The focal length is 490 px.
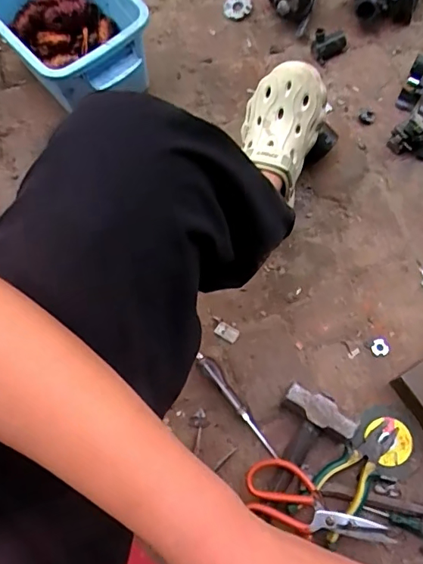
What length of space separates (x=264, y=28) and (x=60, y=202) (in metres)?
0.730

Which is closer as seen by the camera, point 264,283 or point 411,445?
point 411,445

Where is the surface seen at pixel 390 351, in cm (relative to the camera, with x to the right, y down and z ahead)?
(26.8, 10.4, 71.6)

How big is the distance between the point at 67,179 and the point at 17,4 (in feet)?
2.532

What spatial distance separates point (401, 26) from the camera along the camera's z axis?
2.788ft

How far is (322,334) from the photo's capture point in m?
0.739

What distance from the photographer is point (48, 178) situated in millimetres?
326

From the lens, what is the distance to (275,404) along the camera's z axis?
0.717 m

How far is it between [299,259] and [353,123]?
249mm

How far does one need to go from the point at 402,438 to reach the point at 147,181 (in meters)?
0.558

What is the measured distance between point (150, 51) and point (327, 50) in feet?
1.028

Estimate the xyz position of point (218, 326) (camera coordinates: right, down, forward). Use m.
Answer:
(0.011, 0.068, 0.749)

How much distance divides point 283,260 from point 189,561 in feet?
1.952

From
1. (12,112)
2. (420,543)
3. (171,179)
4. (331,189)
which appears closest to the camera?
(171,179)

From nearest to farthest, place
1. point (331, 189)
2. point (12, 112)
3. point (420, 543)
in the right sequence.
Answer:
point (420, 543) < point (331, 189) < point (12, 112)

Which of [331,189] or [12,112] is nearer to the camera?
[331,189]

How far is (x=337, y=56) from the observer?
33.58 inches

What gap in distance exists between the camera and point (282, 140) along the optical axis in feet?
2.211

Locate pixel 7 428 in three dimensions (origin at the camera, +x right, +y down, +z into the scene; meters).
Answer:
(-0.107, 0.077, 0.261)

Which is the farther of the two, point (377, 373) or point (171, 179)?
point (377, 373)

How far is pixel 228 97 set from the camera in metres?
0.874

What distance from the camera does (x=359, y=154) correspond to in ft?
2.692

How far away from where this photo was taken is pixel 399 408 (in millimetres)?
691
